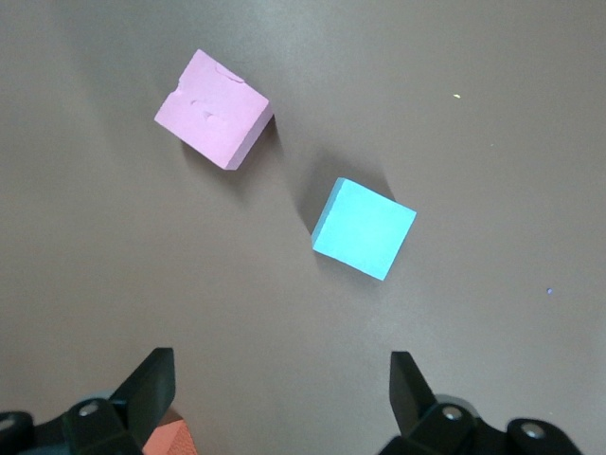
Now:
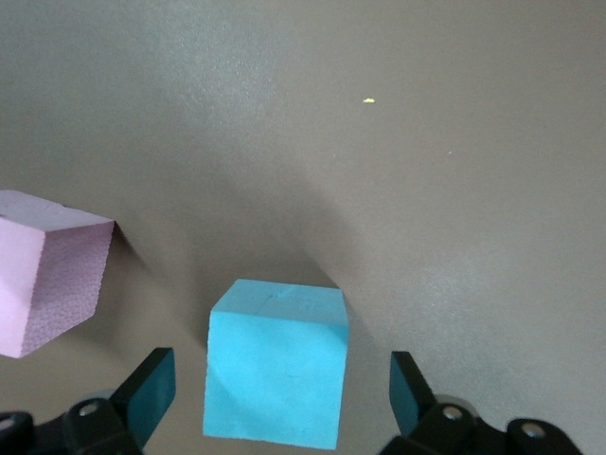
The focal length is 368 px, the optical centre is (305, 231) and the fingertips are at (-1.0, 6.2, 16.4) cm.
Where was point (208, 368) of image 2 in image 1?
[330, 212]
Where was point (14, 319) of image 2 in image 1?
[230, 146]
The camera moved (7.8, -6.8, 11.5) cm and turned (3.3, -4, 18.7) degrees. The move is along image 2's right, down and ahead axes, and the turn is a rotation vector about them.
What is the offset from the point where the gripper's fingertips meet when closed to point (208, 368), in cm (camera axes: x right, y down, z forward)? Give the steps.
Same point in image 1: (330, 212)
Lens distortion: small
Corrected for the turn = (330, 212) rotated by (-3.3, 4, -18.7) degrees = (351, 222)
Shift in y = 222 - 368 = -146 px
Pixels from centre = 222 - 231 = -9 px
Depth = (focal length * move down - pixels from centre * move ahead) / shift = (368 * (-6.8) - (-9) * 11.5) / (-146) = (-2502.4 - (-103.5)) / (-146) = -2398.9 / (-146) = 16.4 cm
Right of the camera = (x - centre x) * depth / focal length = (208 - 305) * 16.4 / 368 = -4.3 cm
Down from the camera = (y - centre y) * depth / focal length = (368 - 231) * 16.4 / 368 = 6.1 cm
Offset = (right, down, depth) - fingertips = (-4.3, 6.1, 16.4) - (-1.0, 6.2, 16.4) = (-3.3, -0.1, 0.0) cm
Between the fingers? maybe
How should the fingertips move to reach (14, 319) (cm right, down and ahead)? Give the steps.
Same point in image 1: (230, 146)
Lens distortion: small
Corrected for the turn = (230, 146) rotated by (-3.3, 4, -18.7) degrees = (237, 192)
Shift in x = 237 - 14 = 223 px
Pixels from centre = 237 - 305 = -68 px
Depth = (focal length * move right - pixels from centre * move ahead) / shift = (368 * 7.8 - (-68) * 11.5) / 223 = (2870.4 - (-782)) / 223 = 3652.4 / 223 = 16.4 cm
Right of the camera: about -13.1 cm
Down from the camera: about 4.0 cm
Offset = (right, down, depth) - fingertips = (-13.1, 4.0, 16.4) - (-1.0, 6.2, 16.4) = (-12.1, -2.2, 0.0) cm
Between the fingers? no
